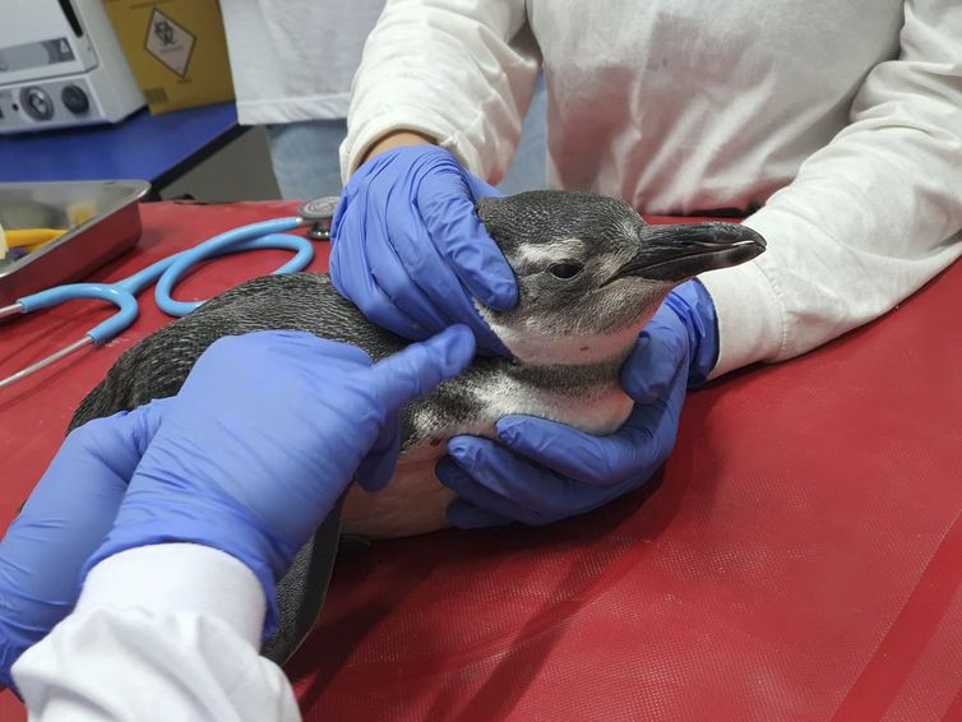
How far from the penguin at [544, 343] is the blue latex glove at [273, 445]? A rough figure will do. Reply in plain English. A string stretched from the blue latex glove at [273, 445] to the penguin at [544, 343] would measure 133 millimeters.
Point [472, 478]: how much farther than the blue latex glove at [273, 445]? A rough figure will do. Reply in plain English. The depth offset of point [472, 478] relative to the blue latex glove at [273, 445] is 87 millimeters.
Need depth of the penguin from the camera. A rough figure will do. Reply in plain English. Measured from the camera, the penguin is 463 millimeters away.
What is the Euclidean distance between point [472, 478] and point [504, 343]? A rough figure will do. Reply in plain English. Going straight from point [472, 478] to point [504, 343] covers 62 millimeters.
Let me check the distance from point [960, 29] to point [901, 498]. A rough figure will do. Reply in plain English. In the real scene, point [960, 29] and point [901, 498] are separated by 275 millimeters, point to point.
